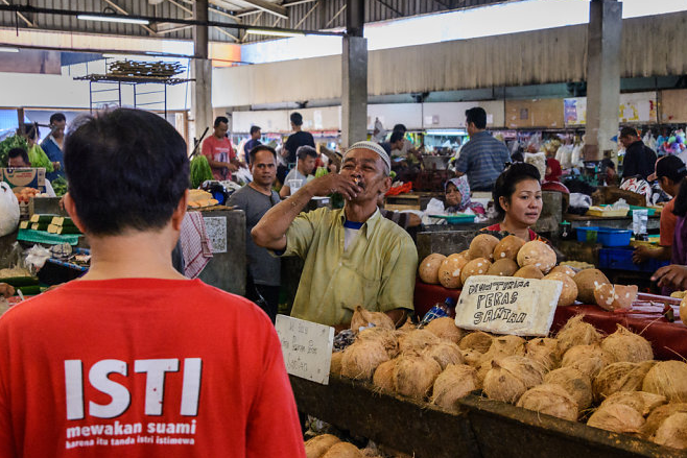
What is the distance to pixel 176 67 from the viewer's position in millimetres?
8735

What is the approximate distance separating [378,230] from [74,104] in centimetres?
2154

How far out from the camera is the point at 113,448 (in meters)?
1.48

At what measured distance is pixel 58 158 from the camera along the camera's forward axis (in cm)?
1103

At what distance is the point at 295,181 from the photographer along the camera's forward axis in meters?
10.6

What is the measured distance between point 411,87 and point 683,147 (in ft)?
21.6

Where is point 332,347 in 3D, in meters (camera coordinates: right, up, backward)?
(-0.04, -0.42, -3.14)

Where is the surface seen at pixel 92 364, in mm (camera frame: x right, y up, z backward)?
(-412, -223, -1461)

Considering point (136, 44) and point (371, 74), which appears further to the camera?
point (136, 44)

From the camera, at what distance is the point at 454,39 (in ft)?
59.4

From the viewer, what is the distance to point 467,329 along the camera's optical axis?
10.7 ft

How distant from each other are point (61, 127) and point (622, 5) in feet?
29.0

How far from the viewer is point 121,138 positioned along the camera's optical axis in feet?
4.83

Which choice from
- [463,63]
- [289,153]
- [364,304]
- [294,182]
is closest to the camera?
[364,304]

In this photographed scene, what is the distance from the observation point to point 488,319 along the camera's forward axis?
3.16 metres

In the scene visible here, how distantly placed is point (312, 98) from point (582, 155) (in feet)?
29.7

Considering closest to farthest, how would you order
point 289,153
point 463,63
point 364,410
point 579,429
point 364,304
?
point 579,429, point 364,410, point 364,304, point 289,153, point 463,63

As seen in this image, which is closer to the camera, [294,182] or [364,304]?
[364,304]

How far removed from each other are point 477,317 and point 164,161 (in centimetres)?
193

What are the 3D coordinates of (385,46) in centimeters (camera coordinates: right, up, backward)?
(96, 409, -2007)

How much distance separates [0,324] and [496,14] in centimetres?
1683

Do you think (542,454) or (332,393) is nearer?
(542,454)

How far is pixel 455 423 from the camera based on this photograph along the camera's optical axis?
256 centimetres
